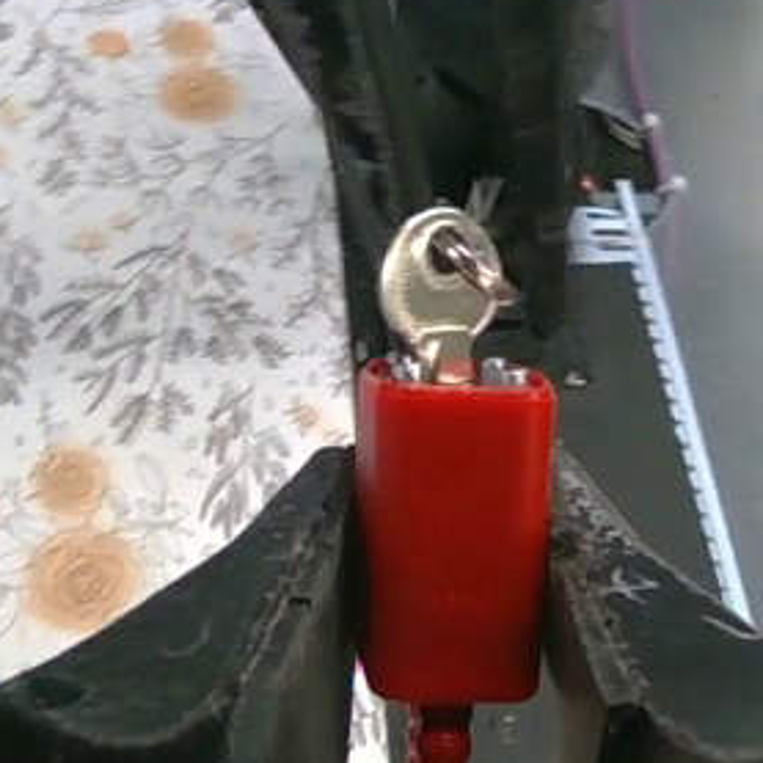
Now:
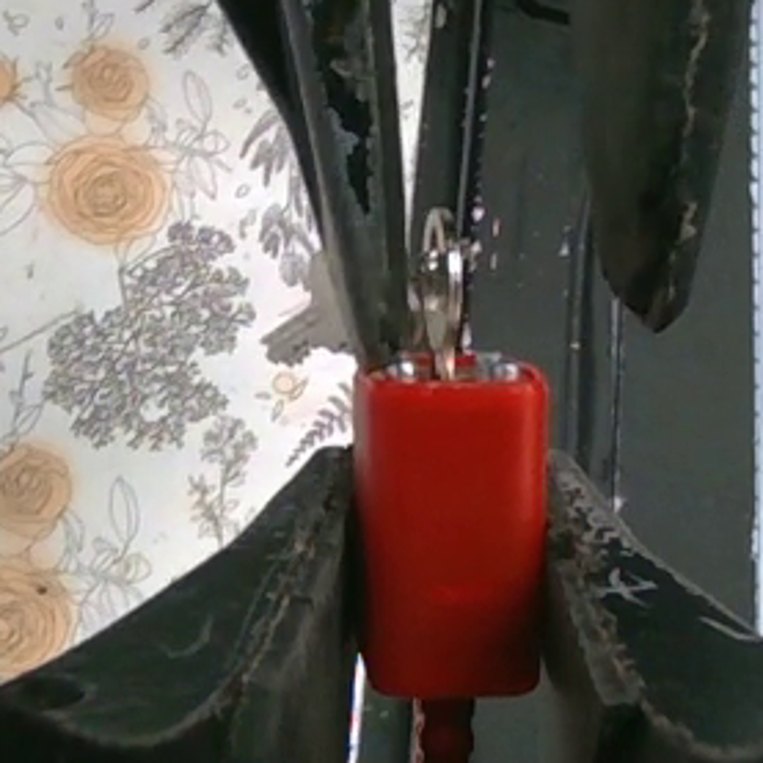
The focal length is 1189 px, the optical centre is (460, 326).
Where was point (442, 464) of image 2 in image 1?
moved
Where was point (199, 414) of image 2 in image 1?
out of view
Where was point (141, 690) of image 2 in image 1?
on the gripper
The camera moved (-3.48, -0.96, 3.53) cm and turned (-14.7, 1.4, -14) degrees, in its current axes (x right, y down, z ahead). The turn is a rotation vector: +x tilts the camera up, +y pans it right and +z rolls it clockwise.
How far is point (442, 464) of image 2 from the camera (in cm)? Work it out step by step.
Same point in image 1: it moved, so can't triangulate
Depth by eye ≈ 11.0 cm
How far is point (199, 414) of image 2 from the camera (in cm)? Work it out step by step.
Same point in image 1: out of view, so can't triangulate
Depth by eye ≈ 39.6 cm
